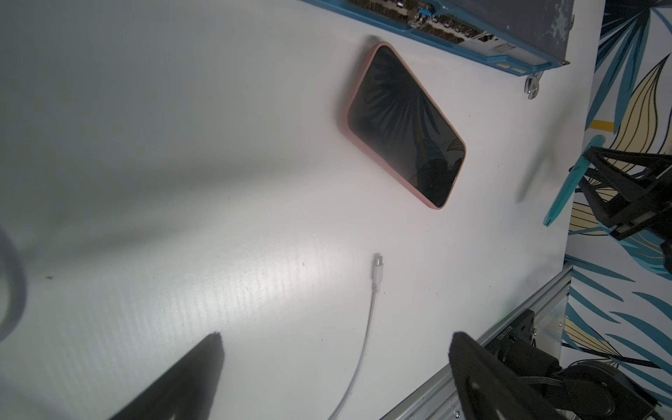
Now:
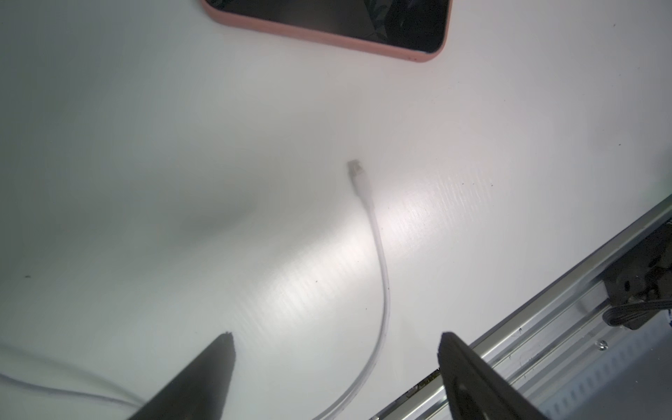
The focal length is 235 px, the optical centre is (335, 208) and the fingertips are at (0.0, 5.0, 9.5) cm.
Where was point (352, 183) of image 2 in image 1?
[372, 269]
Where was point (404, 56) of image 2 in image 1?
[426, 203]
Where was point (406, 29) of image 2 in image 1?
[432, 189]
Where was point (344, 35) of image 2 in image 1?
[404, 179]
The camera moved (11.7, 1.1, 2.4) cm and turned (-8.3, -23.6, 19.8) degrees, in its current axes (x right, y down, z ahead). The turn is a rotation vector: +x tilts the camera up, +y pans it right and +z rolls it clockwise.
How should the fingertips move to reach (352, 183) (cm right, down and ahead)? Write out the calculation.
Match in image 1: (372, 269)
Lens distortion: small
Corrected for the turn = (372, 269) rotated by (8.3, 23.6, -19.8) degrees = (498, 205)
Parallax in x = 498 − 352 = 146 px
Pixels from centre = 498 − 335 = 163 px
Depth = (focal length × move right − pixels from centre × move ahead) ÷ parallax = (235 × 11.7 − 163 × 2.4) ÷ 146 = (2749.5 − 391.2) ÷ 146 = 2358.3 ÷ 146 = 16.2 cm
Right of the camera = (x − centre x) × depth ÷ focal length = (352 − 335) × 16.2 ÷ 235 = 1.2 cm
Down from the camera = (y − centre y) × depth ÷ focal length = (183 − 208) × 16.2 ÷ 235 = -1.7 cm
Offset = (right, down, depth) − fingertips = (1.2, -1.7, 16.2) − (0.0, 5.0, 9.5) = (1.2, -6.7, 6.7) cm
Would closing now pinch that exact spot? no
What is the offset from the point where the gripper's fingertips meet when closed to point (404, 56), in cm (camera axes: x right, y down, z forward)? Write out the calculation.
Match in image 1: (426, 203)
Lens distortion: small
Corrected for the turn = (426, 203) rotated by (8.3, 23.6, -19.8) degrees = (553, 100)
Parallax in x = 553 − 404 = 149 px
Pixels from centre = 553 − 335 = 218 px
Depth = (focal length × move right − pixels from centre × move ahead) ÷ parallax = (235 × 11.7 − 218 × 2.4) ÷ 149 = (2749.5 − 523.2) ÷ 149 = 2226.3 ÷ 149 = 14.9 cm
Right of the camera ≈ 4.4 cm
Down from the camera ≈ -9.0 cm
Offset = (right, down, depth) − fingertips = (4.4, -9.0, 14.9) − (0.0, 5.0, 9.5) = (4.4, -14.0, 5.4) cm
Would closing now pinch that exact spot? no
